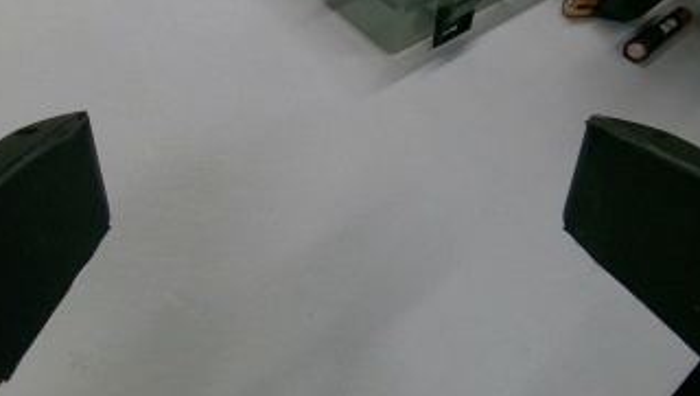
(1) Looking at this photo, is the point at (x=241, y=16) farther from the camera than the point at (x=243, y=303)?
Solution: Yes
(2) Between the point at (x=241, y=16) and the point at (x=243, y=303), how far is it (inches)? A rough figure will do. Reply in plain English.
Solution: distance from the point at (x=243, y=303) to the point at (x=241, y=16) is roughly 7 inches
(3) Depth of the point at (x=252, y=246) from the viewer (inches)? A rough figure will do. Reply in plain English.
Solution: The estimated depth of the point at (x=252, y=246) from the camera is 8 inches.
